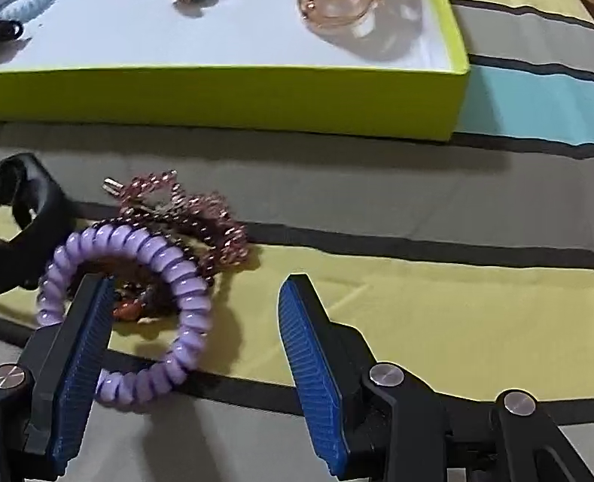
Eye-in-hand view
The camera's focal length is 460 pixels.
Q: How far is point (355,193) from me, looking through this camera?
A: Approx. 159 millimeters.
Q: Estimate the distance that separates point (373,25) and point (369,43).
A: Approx. 17 millimeters.
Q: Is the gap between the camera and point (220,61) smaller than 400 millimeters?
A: Yep.
